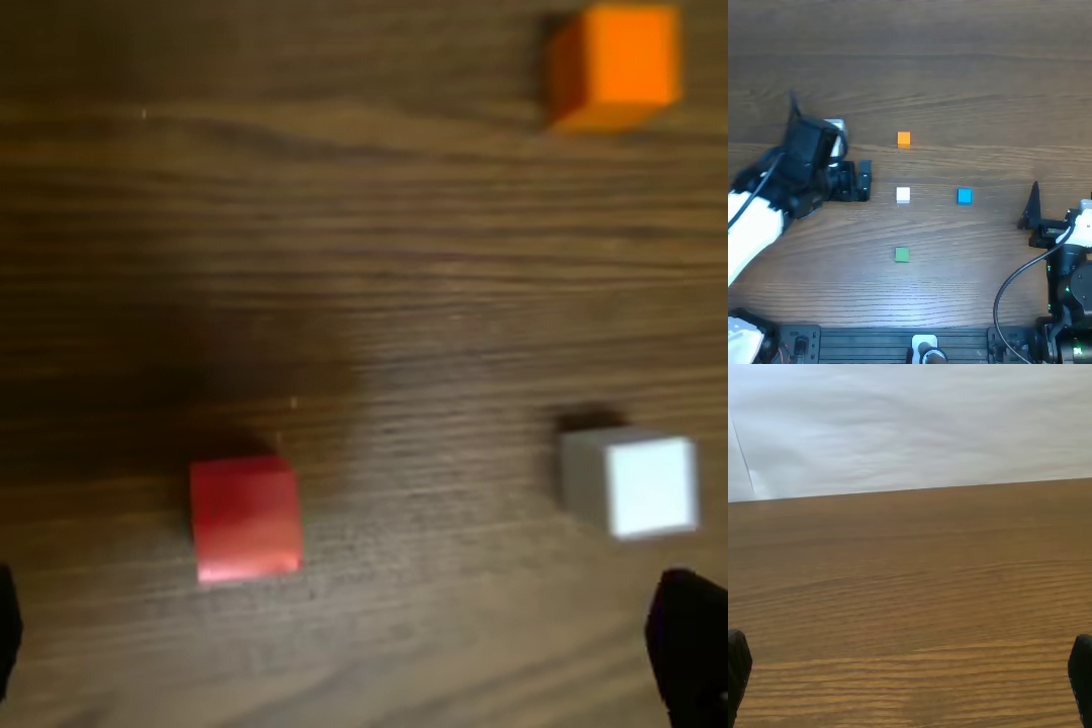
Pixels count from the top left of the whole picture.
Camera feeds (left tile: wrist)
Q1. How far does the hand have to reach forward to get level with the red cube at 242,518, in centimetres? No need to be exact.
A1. 6

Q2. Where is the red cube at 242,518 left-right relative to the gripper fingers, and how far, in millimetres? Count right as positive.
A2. -23

